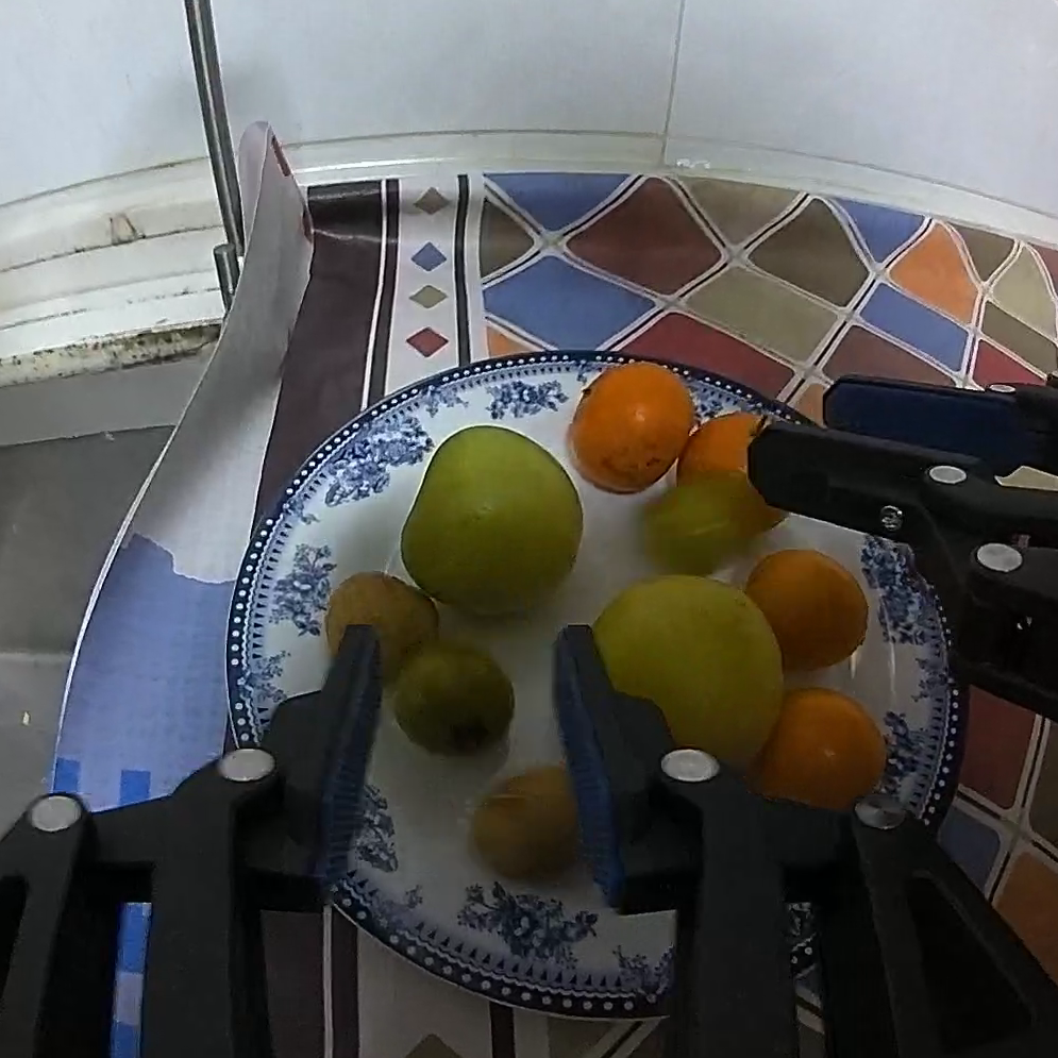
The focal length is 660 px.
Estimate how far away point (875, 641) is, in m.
0.167
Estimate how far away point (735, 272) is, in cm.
33.4
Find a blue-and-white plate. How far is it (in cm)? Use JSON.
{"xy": [518, 943], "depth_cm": 11.4}
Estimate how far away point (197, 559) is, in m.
0.198
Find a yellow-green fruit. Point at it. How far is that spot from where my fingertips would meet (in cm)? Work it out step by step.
Where the fingertips would meet: pixel (465, 648), depth ≈ 13.1 cm
Yellow-green fruit: pixel (494, 516), depth ≈ 15.5 cm
Ahead = object depth - fingertip depth = 15.5 - 13.1 = 2.4 cm
Right of the fingertips ≈ 0.7 cm
Down from the fingertips ≈ -2.6 cm
Straight-line distance = √(ahead² + right² + down²) = √(2.4² + 0.7² + (-2.6)²) = 3.6 cm
